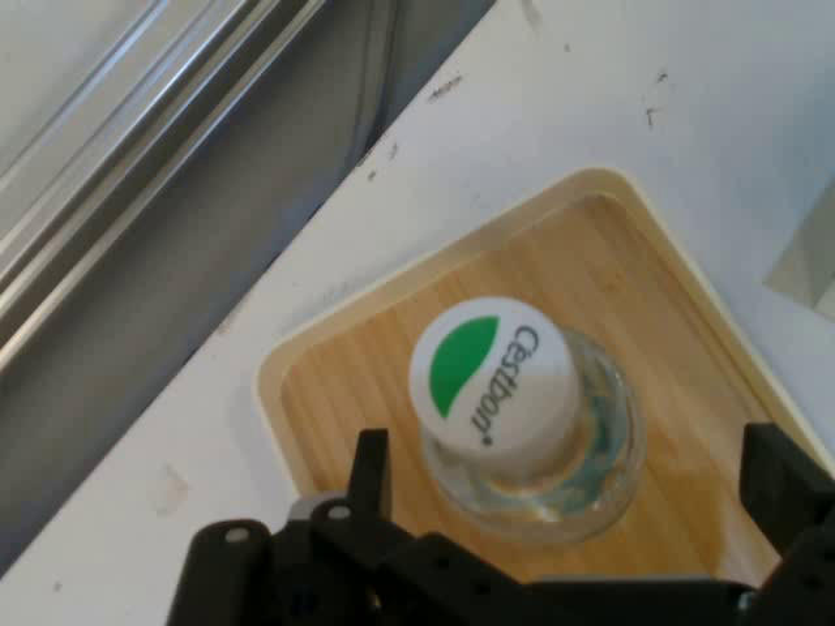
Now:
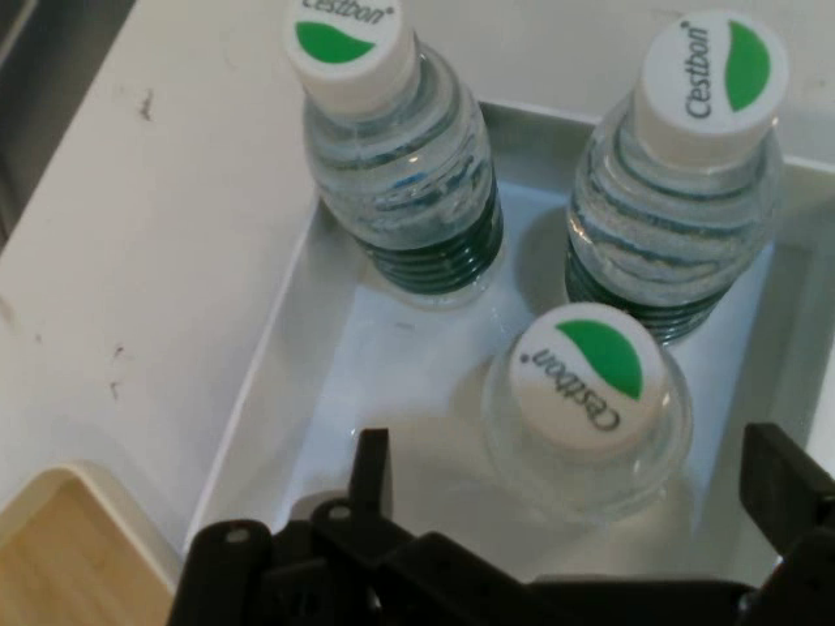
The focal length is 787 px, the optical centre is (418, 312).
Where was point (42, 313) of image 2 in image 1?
[574, 24]
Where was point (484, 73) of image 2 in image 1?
out of view
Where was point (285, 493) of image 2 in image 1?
out of view
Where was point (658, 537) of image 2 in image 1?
out of view
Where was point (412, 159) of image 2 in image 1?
out of view
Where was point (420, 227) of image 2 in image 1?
out of view
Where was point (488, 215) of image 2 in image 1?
out of view
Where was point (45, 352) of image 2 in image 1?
[571, 64]
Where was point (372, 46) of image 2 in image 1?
out of view
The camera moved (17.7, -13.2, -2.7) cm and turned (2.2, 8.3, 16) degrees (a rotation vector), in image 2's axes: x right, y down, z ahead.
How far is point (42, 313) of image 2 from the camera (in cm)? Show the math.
Same point in image 1: (574, 24)
Lens distortion: small
Corrected for the turn = (574, 24) rotated by (-2.2, -8.3, -16) degrees = (379, 45)
Shift in x = 379 - 42 = 337 px
Pixels from centre = 379 - 418 = -39 px
Depth = (focal length * move right - pixels from centre * move ahead) / shift = (787 * 17.7 - (-39) * (-2.7)) / 337 = (13929.9 - 105.3) / 337 = 13824.6 / 337 = 41.0 cm
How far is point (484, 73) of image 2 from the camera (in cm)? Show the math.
Same point in image 1: out of view, so can't triangulate
Depth by eye ~ 40.1 cm
